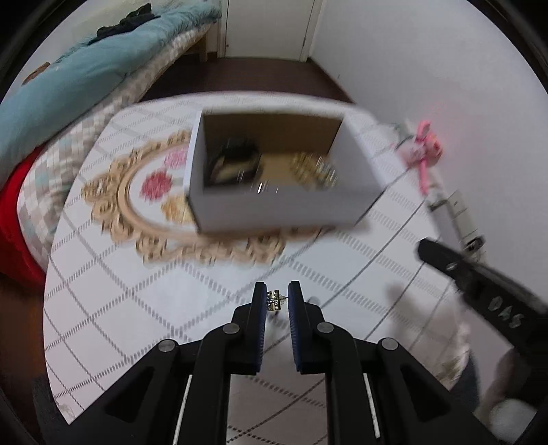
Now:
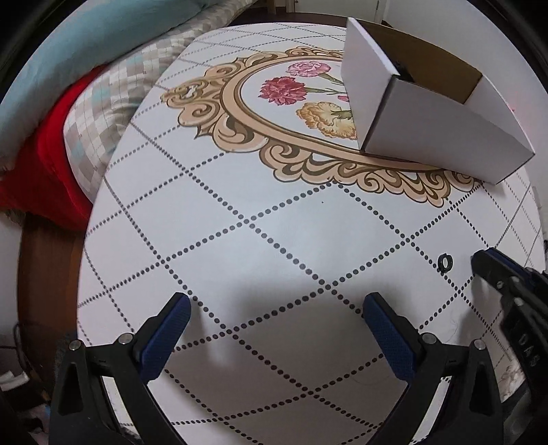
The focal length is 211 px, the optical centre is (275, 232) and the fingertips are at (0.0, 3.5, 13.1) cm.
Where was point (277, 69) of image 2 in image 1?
[157, 162]
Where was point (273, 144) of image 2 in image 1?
[144, 235]
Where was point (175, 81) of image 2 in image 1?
[91, 173]
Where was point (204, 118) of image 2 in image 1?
[106, 214]
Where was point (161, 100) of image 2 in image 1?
[81, 194]
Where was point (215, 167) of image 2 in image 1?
[112, 255]
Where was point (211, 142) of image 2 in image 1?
[109, 236]
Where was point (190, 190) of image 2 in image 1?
[100, 271]
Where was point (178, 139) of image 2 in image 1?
[91, 233]
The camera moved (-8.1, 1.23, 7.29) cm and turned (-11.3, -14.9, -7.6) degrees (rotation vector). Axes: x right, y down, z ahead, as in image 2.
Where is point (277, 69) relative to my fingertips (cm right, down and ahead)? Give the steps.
Same point in image 1: (157, 162)
Lens distortion: too large to triangulate
Estimated depth ~ 17.3 cm
Right of the camera ~ 0.2 cm
Down from the camera ~ -17.2 cm
Offset = (right, down, depth) - fingertips = (0.2, -17.2, 17.3) - (0.0, 3.5, 13.1) = (0.2, -20.7, 4.2) cm
Between the fingers? no
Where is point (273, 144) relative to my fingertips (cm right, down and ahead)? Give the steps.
Same point in image 1: (144, 235)
Lens distortion: too large to triangulate
Estimated depth ~ 14.4 cm
Right of the camera ~ -0.1 cm
Down from the camera ~ -6.4 cm
Offset = (right, down, depth) - fingertips = (-0.1, -6.4, 14.4) - (0.0, 3.5, 13.1) = (-0.1, -9.9, 1.3) cm
Between the fingers? no
